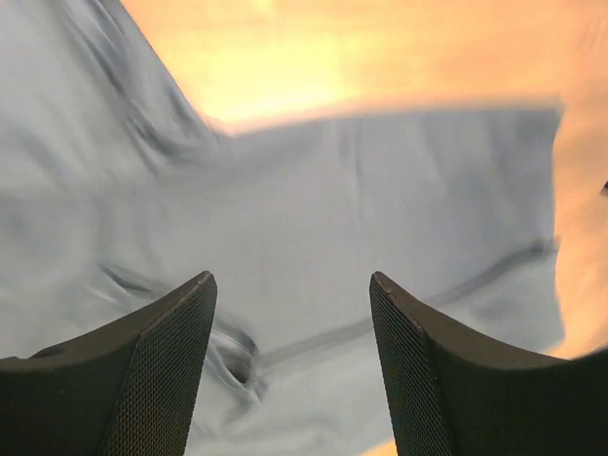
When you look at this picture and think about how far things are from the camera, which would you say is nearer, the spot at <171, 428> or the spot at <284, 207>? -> The spot at <171, 428>, it seems.
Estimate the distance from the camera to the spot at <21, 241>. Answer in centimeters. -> It's 23 cm away.
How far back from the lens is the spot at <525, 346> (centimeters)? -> Roughly 44 cm from the viewpoint.
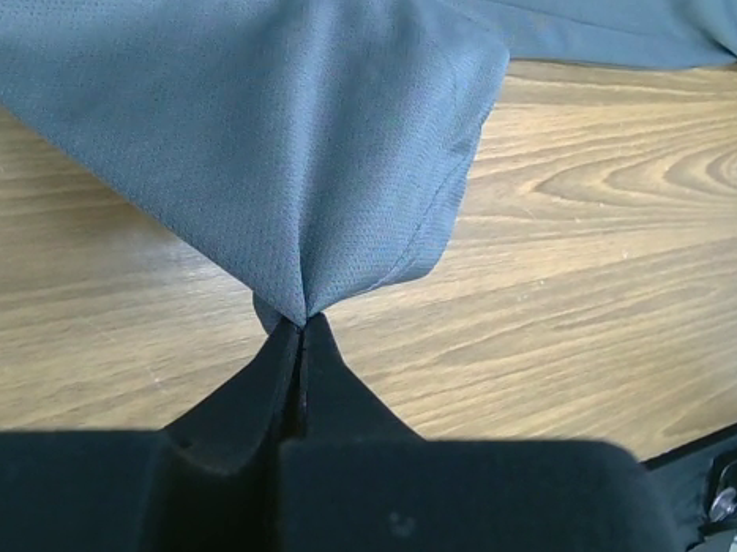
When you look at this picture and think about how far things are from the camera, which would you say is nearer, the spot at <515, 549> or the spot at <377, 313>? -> The spot at <515, 549>, it seems.
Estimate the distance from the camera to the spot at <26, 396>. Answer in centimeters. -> It's 19 cm away.
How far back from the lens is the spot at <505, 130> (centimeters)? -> Roughly 25 cm from the viewpoint.
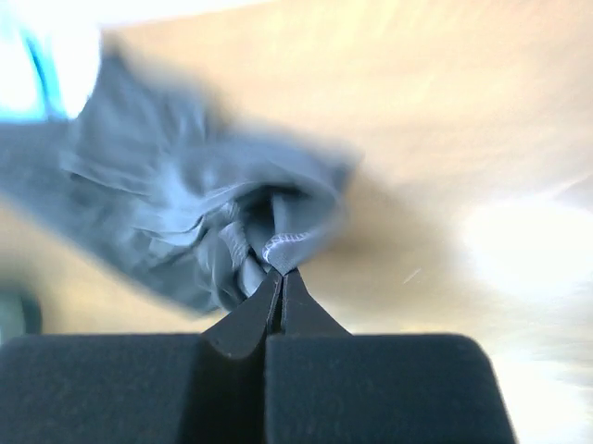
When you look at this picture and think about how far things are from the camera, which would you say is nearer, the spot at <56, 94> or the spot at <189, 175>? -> The spot at <189, 175>, it seems.
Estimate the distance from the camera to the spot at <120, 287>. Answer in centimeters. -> It's 49 cm away.
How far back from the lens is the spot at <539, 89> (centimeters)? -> Roughly 33 cm from the viewpoint.
